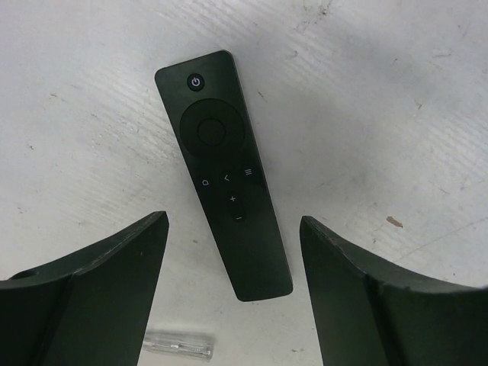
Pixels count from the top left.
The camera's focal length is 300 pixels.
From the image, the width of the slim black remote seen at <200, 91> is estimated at 38 millimeters.
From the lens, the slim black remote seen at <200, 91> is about 141 millimeters away.
